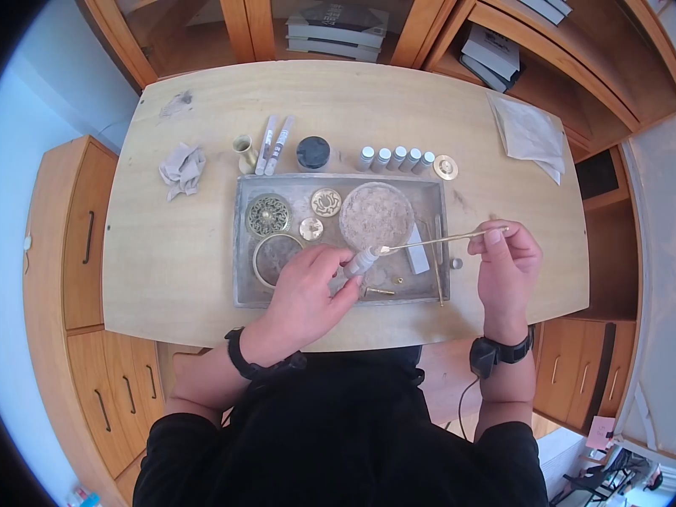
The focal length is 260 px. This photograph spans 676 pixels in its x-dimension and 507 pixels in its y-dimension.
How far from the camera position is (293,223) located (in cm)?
37.0

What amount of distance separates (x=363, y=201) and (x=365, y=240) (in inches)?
1.99

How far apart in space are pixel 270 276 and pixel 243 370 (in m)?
0.135

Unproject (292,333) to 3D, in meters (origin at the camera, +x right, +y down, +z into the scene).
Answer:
(-0.048, 0.083, 0.259)

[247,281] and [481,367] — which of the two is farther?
[247,281]

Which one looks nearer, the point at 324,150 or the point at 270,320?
the point at 270,320

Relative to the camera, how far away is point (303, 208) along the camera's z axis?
374 millimetres

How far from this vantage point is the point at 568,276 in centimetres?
39.7

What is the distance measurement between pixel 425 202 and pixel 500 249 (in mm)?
188

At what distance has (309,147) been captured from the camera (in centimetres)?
34.7

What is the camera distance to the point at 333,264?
0.276m

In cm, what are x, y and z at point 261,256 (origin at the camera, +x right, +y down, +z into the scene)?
(-10.7, 0.5, 35.5)

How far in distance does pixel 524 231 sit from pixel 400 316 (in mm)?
226

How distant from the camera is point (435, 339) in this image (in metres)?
0.394

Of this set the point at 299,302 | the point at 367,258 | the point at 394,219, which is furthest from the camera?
the point at 394,219

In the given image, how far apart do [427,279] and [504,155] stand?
0.310 metres

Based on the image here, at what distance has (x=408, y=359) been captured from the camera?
0.526m

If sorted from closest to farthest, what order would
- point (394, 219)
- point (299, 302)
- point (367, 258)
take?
point (299, 302) < point (367, 258) < point (394, 219)

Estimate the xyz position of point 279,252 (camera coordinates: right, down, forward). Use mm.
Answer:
(-81, -1, 356)

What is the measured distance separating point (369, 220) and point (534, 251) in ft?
0.673

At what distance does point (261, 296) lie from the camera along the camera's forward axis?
1.171 ft

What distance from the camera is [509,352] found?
0.856ft

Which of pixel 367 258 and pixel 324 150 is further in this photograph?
pixel 324 150
